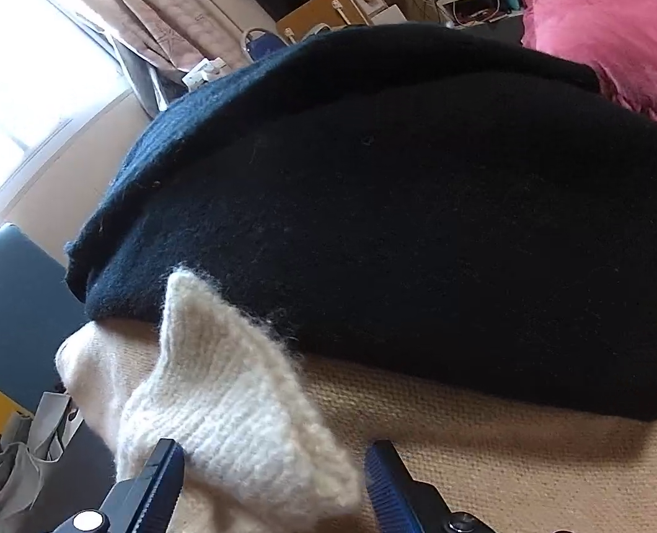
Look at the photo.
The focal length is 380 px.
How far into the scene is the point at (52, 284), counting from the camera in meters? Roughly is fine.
0.81 metres.
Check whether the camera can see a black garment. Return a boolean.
True
